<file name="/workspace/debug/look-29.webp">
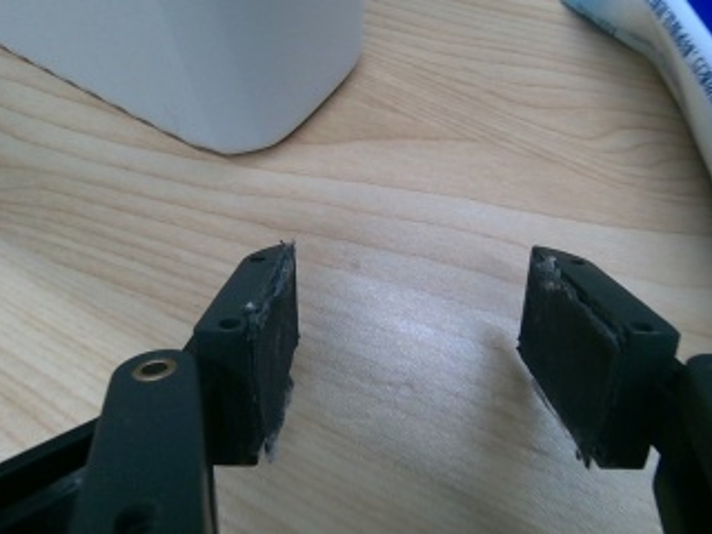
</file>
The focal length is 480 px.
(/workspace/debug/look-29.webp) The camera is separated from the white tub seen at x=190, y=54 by 11.1 centimetres.
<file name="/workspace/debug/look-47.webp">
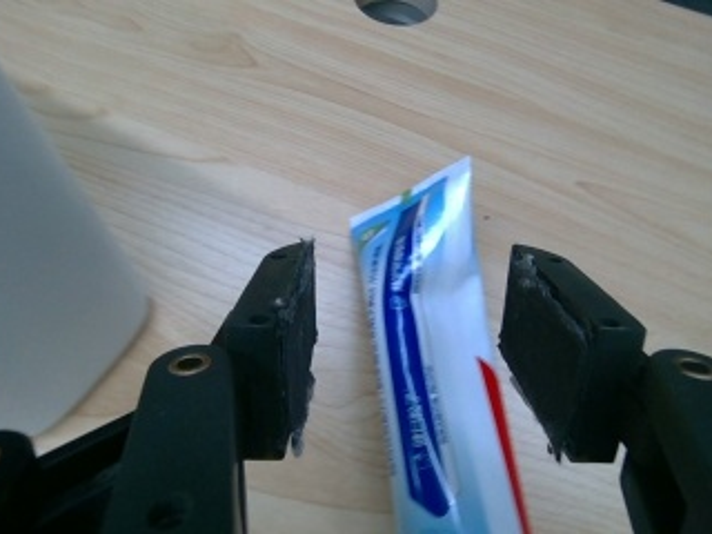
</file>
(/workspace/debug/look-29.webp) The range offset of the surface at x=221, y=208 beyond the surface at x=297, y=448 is 3.2 centimetres.
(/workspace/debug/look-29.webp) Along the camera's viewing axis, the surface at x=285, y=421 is 10.5 centimetres out.
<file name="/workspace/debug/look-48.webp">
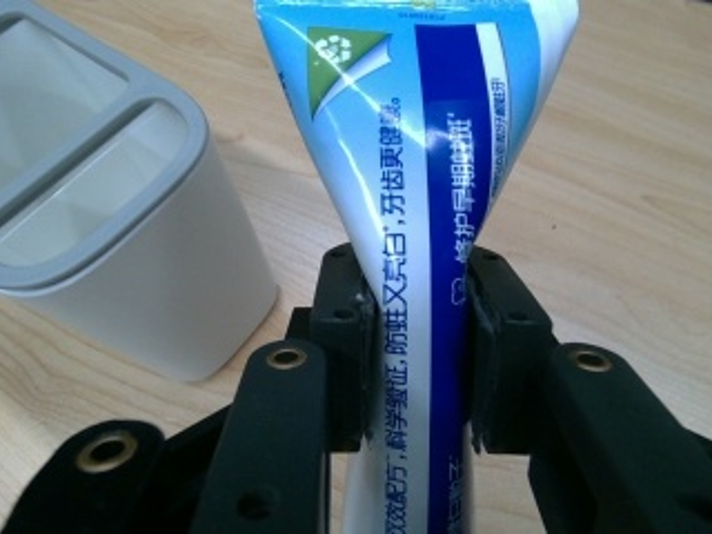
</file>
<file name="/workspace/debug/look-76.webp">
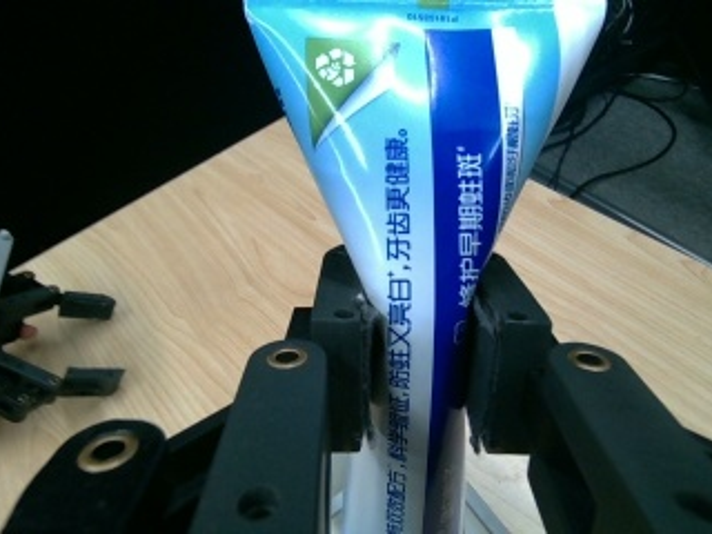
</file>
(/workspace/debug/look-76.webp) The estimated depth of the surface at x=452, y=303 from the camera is 8.2 centimetres.
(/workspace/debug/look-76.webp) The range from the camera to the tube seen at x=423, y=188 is 7.6 centimetres.
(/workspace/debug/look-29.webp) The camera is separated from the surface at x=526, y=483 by 9.7 centimetres.
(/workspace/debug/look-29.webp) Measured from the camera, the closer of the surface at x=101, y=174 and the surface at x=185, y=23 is the surface at x=185, y=23.
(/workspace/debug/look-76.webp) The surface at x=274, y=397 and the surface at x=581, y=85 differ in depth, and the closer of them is the surface at x=274, y=397.
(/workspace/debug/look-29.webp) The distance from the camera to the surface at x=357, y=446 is 10.2 centimetres.
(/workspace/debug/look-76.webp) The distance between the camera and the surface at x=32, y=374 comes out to 32.3 centimetres.
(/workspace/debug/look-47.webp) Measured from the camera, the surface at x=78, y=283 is 13.9 centimetres away.
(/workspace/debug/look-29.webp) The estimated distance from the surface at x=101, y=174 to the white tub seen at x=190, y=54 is 5.1 centimetres.
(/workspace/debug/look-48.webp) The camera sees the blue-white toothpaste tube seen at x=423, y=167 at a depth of 7.6 centimetres.
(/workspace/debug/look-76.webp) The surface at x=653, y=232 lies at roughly 119.7 centimetres from the camera.
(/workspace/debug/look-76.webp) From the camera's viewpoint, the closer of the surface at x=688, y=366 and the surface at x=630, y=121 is the surface at x=688, y=366.
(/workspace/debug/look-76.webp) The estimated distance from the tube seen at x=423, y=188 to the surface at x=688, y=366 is 33.8 centimetres.
